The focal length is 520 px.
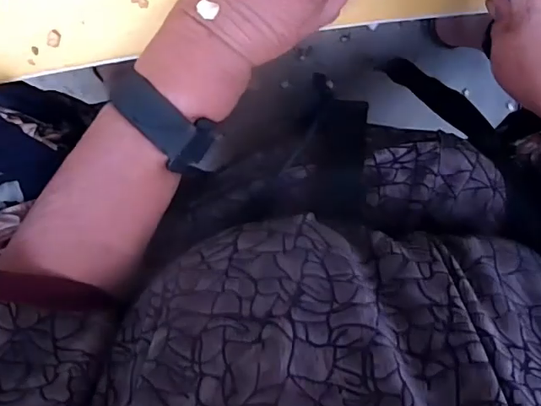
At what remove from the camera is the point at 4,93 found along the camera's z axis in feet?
0.989

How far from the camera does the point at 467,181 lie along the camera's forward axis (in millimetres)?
336

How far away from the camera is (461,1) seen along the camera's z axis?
12.32 inches

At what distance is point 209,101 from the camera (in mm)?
271

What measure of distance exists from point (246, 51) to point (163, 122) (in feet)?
0.191

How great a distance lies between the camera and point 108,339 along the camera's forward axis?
0.242 meters

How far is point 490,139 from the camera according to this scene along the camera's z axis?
1.271 ft

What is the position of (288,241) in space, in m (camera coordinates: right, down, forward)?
(0.009, 0.019, 0.259)

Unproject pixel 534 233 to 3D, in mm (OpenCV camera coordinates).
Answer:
(198, 29, 358)

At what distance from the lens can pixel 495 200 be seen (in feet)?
1.097

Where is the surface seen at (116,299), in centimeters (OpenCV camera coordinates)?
(-8.4, 5.4, 27.3)

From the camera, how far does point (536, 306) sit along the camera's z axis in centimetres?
23.5

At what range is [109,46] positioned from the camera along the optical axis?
1.002 ft
